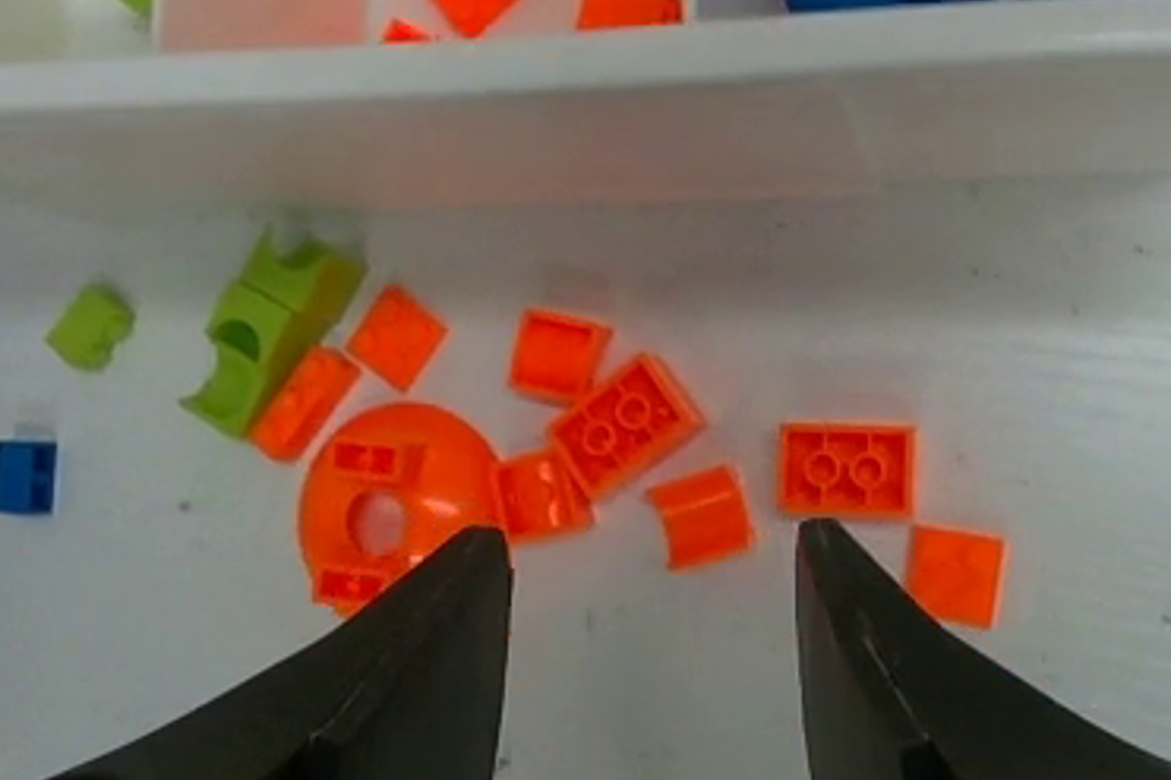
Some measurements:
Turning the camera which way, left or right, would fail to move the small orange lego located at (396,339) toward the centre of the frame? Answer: right
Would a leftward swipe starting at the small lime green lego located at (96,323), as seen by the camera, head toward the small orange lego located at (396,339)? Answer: no
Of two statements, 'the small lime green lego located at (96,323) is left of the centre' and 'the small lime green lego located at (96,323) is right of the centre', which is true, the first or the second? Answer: the first
